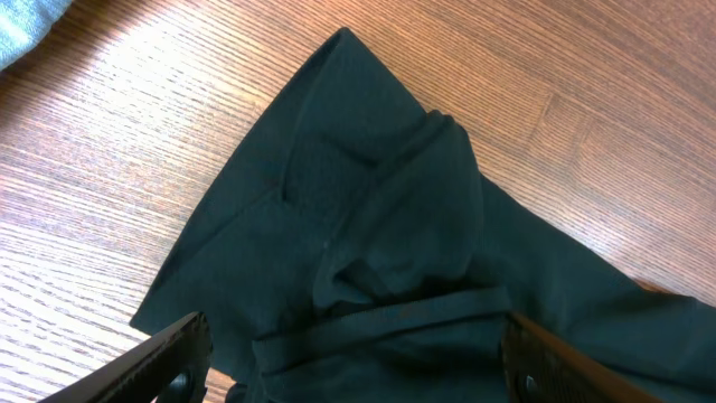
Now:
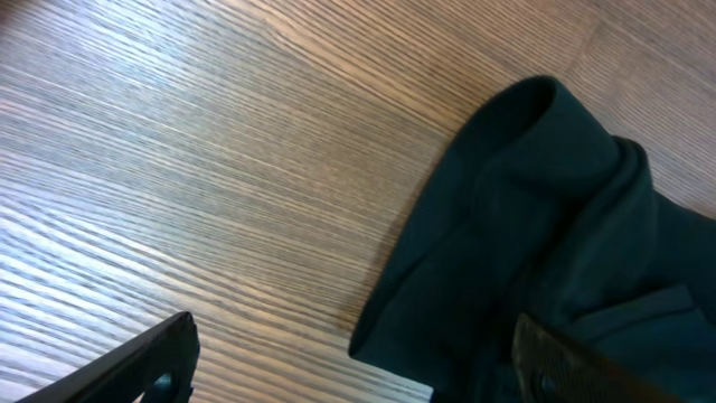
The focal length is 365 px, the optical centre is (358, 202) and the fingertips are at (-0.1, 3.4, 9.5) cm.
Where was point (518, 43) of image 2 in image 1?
[483, 114]
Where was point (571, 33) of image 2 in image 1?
[529, 104]
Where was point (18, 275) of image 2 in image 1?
[13, 343]
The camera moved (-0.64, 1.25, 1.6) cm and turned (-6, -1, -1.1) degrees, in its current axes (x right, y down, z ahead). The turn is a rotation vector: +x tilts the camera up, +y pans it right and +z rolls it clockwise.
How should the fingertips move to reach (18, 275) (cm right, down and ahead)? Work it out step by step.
In image 1: (13, 343)
Lens distortion: small
With the camera's turn undone = (13, 343) rotated by (6, 1, 1.1) degrees = (34, 293)
Shift in y = 293 - 275 = 18 px
Pixels from centre = 293 - 202 = 91 px
Depth = (focal length * move down - pixels from centre * move ahead) / shift = (365 * 1.25 - 91 * 1.6) / 18 = (456.25 - 145.6) / 18 = 310.65 / 18 = 17.3 cm
Right of the camera: about -16.4 cm
Down from the camera: about 3.5 cm
Offset = (right, down, depth) - fingertips = (-16.4, 3.5, 17.3) - (-0.1, 3.4, 9.5) = (-16.3, 0.1, 7.8) cm
Between the fingers? no
